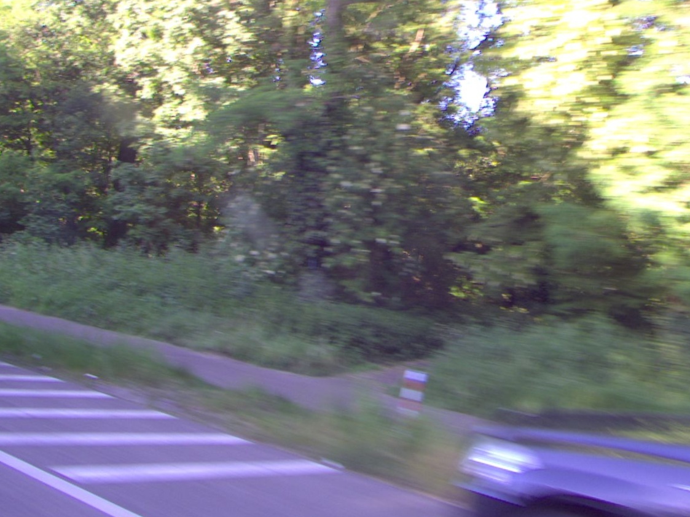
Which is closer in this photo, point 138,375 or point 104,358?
point 138,375

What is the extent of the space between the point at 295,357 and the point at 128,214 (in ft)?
36.1

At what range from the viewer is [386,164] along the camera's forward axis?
531 inches

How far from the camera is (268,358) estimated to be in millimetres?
10729

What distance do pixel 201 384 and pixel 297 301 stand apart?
5.31 metres

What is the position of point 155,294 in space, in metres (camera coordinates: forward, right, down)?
(14.21, -4.31, 0.80)

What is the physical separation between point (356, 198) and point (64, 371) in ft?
21.7

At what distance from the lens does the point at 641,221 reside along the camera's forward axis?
8350 millimetres

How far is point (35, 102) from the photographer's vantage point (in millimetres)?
25532

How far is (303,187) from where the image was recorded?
45.8 ft

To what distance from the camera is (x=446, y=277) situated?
1768cm

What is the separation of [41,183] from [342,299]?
12.6 meters

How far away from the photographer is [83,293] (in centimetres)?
1427

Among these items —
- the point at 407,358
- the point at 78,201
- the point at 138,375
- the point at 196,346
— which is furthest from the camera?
the point at 78,201

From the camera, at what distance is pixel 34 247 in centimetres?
1876

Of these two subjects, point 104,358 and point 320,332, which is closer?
point 104,358

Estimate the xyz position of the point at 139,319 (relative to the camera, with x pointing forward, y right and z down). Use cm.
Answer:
(1303, -430, 125)

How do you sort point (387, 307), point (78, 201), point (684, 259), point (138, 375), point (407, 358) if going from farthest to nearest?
point (78, 201) > point (387, 307) > point (407, 358) > point (684, 259) > point (138, 375)

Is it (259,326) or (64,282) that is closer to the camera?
(259,326)

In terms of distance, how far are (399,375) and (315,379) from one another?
1971 millimetres

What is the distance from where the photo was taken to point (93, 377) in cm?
829

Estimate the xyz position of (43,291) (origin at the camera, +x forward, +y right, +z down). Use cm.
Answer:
(1548, -739, 82)

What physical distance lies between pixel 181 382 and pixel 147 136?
14.6m
